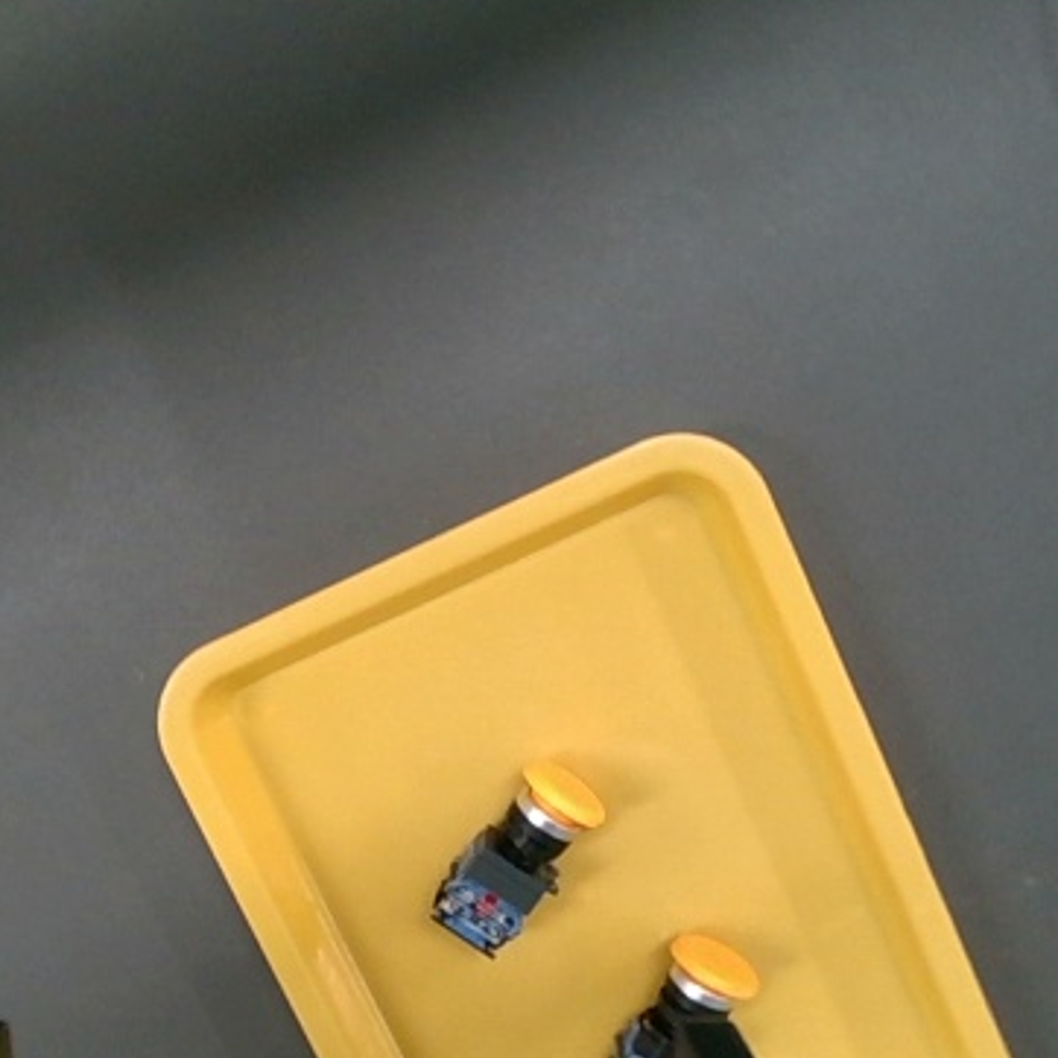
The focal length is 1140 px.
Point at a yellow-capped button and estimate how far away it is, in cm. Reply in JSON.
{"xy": [553, 787], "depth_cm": 47.0}
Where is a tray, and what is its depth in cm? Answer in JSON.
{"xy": [618, 626], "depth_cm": 47.1}
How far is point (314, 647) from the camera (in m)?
0.479
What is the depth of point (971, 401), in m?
0.440
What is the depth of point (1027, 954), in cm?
47.2
